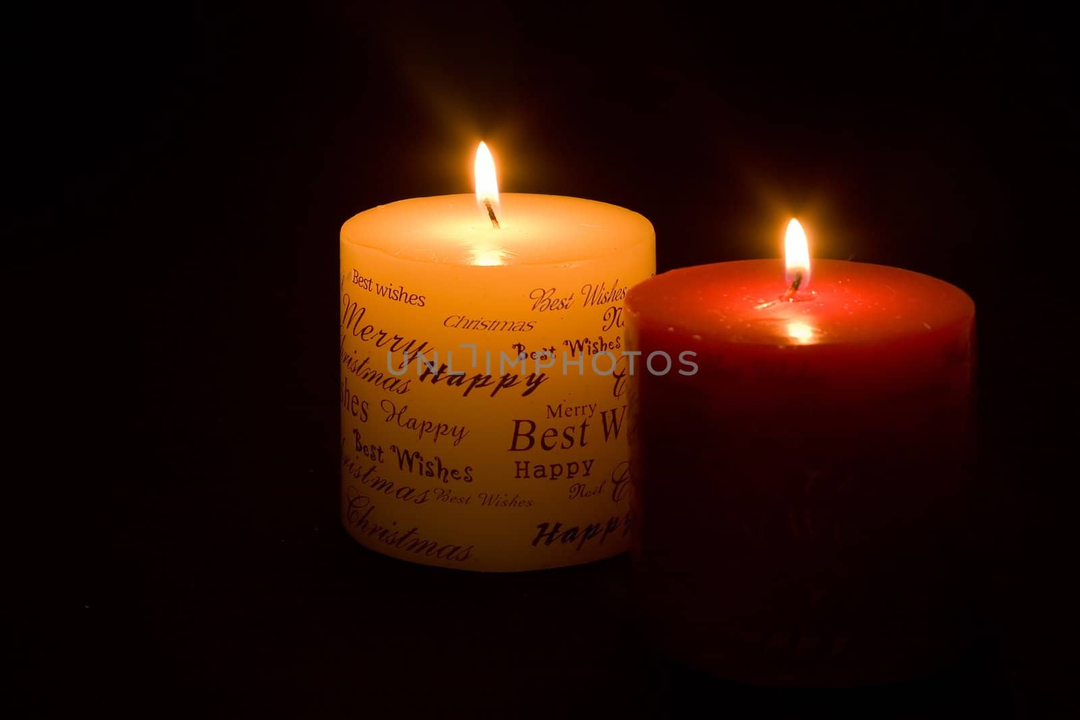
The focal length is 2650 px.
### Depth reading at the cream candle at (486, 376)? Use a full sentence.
The camera is separated from the cream candle at (486, 376) by 60.1 cm.

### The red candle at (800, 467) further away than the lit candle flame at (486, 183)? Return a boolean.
false

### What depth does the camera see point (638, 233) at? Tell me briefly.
The z-distance from the camera to point (638, 233) is 62.0 cm.

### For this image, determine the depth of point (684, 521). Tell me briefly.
The camera's distance to point (684, 521) comes out to 55.5 cm.

